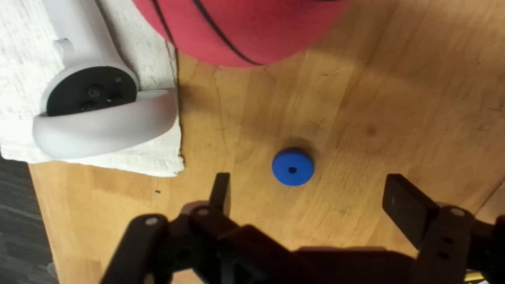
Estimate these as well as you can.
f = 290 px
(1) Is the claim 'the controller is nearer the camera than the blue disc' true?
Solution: Yes
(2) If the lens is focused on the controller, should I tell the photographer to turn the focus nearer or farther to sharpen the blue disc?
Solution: Farther
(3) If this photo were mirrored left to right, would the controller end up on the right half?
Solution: Yes
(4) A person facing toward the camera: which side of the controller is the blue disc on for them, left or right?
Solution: Left
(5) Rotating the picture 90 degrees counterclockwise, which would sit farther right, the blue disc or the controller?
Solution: The blue disc
